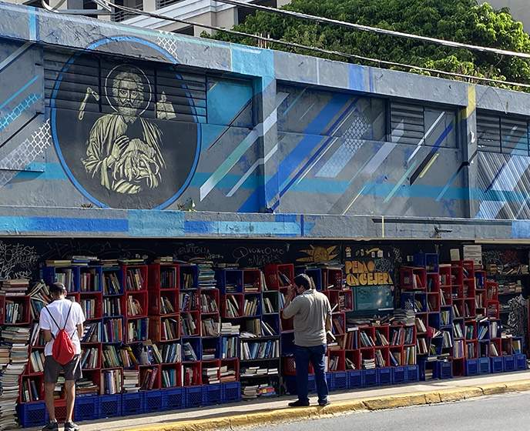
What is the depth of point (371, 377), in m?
14.844
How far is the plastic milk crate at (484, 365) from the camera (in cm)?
1667.2
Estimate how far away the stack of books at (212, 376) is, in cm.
1296.1
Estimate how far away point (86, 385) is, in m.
11.711
